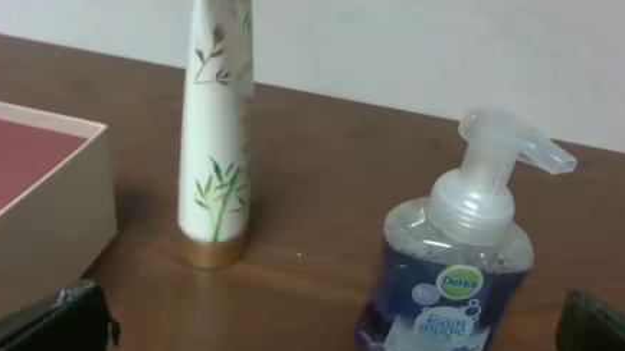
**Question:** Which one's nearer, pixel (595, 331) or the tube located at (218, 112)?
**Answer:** Pixel (595, 331)

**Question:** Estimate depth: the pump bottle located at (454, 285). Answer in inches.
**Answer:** ~9 inches

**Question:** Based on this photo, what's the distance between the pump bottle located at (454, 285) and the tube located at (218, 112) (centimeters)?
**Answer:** ~16 centimeters

